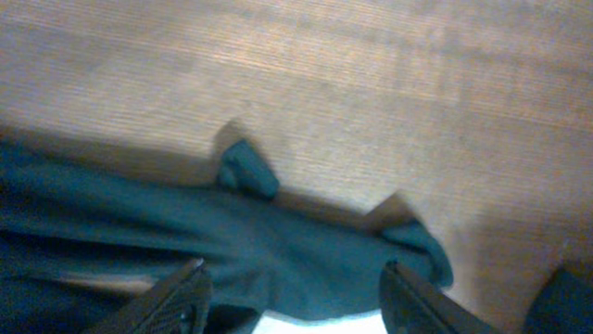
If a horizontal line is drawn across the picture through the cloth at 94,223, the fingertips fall below it.
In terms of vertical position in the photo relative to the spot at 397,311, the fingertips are further up.
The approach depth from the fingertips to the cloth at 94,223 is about 10 centimeters.
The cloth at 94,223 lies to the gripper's left.
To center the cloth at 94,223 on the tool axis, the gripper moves 14 centimeters left and 5 centimeters down.
